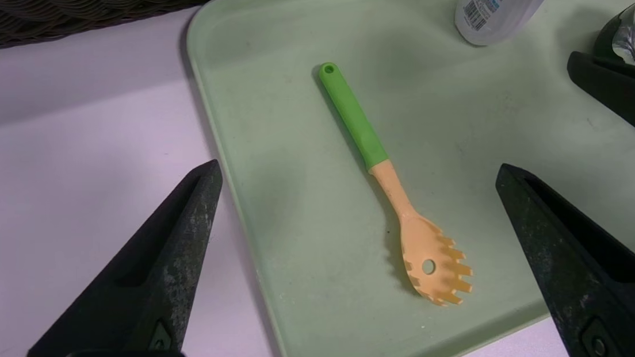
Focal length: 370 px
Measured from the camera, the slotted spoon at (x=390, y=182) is 235 millimeters away.
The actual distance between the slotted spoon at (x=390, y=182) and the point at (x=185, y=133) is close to 135 millimeters.
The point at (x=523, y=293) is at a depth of 246 millimeters.
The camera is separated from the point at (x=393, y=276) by 238 millimeters.
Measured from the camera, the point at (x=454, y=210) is 251 millimeters away.
